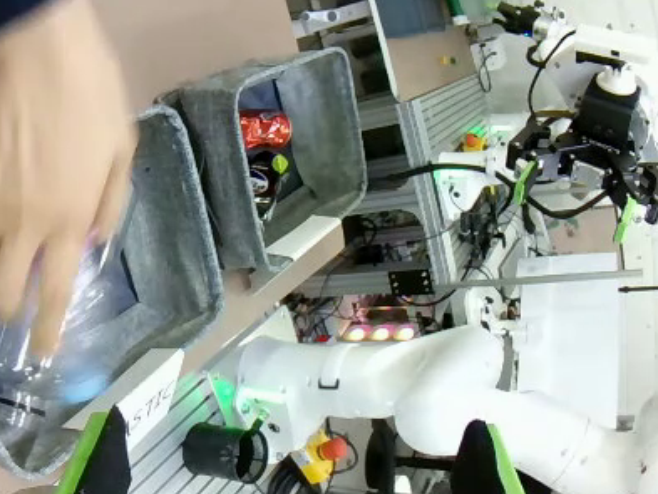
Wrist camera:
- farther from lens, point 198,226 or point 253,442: Point 253,442.
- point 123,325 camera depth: 58.1 centimetres.
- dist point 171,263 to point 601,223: 246.1 centimetres.
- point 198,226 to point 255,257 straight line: 11.1 centimetres.
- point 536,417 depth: 73.6 centimetres.
